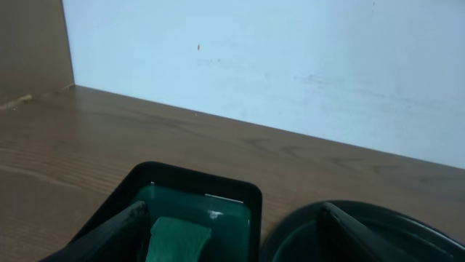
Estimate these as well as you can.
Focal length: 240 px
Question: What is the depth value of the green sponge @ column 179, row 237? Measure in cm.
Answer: 26.7 centimeters.

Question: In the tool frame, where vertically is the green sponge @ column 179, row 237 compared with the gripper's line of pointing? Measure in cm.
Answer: 15.3 centimeters down.

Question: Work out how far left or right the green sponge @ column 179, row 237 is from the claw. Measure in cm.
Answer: 6.1 centimeters left.

